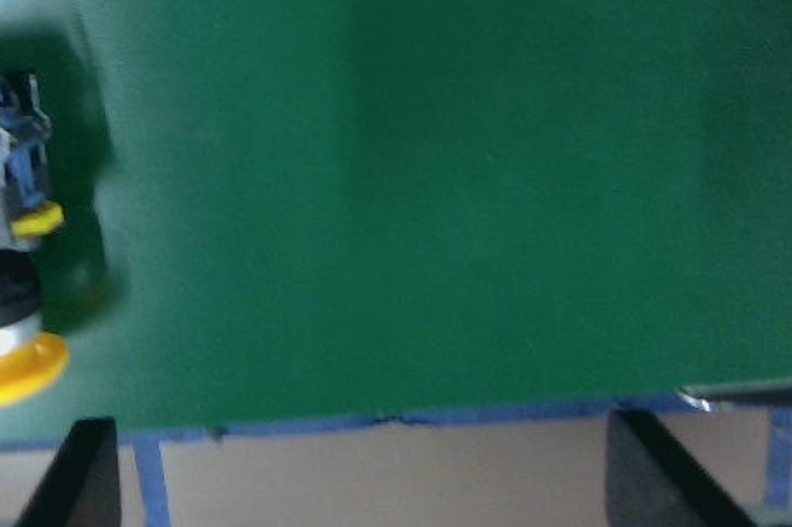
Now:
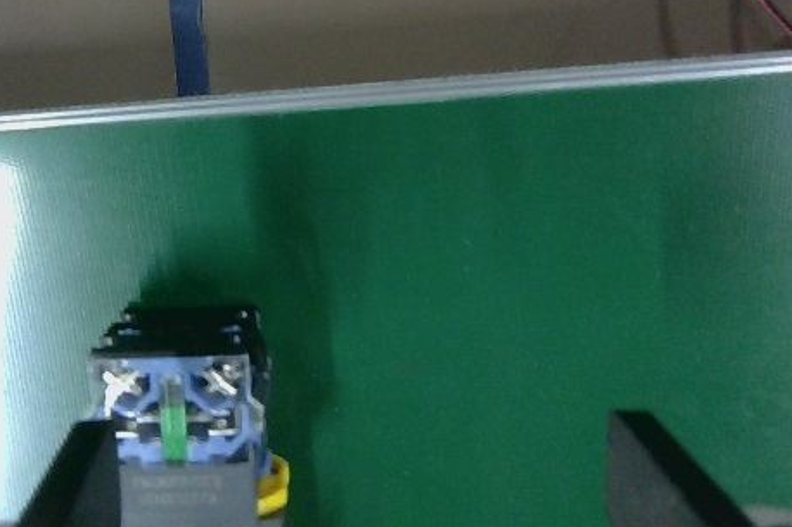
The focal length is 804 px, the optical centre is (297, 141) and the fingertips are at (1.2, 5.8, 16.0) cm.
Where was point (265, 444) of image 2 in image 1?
[33, 185]
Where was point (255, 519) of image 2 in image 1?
[9, 237]
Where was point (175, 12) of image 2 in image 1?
out of view
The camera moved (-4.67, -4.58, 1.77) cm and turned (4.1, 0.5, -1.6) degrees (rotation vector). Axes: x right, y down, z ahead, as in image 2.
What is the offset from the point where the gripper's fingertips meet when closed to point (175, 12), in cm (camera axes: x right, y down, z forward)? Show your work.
Same point in image 1: out of view, so can't triangulate
Depth by eye ~ 24.3 cm
Right of the camera = (x - centre x) * depth / focal length = (175 - 297) * 24.3 / 804 = -3.7 cm
Down from the camera = (y - centre y) * depth / focal length = (12 - 141) * 24.3 / 804 = -3.9 cm
From the fingertips = (right, down, depth) - fingertips = (-3.7, -3.9, 24.3) - (1.2, 5.8, 16.0) = (-4.9, -9.7, 8.3) cm
Between the fingers? no
